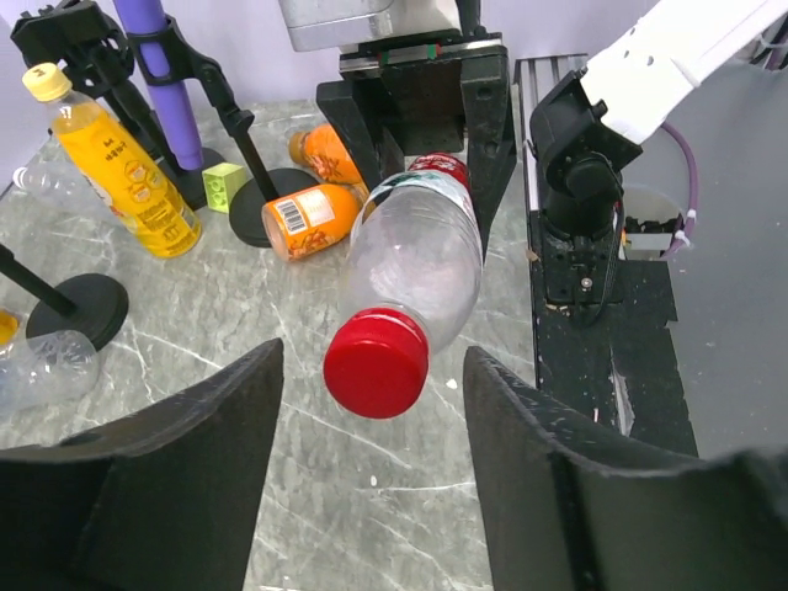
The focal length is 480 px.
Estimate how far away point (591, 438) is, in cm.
8.0
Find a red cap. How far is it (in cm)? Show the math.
Pixel: (376, 363)
Opposite edges: (353, 412), (402, 314)
Apparent size = √((402 − 353)² + (412 − 314)²) = 110 px
True size ≈ 3.5 cm
Distance = focal length × true size / apparent size = 480 × 3.5 / 110 = 15.3 cm
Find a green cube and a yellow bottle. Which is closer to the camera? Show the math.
Green cube: pixel (223, 179), depth ≈ 56.4 cm
Yellow bottle: pixel (143, 197), depth ≈ 48.7 cm
Depths: 48.7 < 56.4
Closer to the camera: yellow bottle
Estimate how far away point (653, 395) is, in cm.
39.4
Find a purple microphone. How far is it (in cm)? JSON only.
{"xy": [143, 17], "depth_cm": 37.1}
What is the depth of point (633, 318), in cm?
43.2
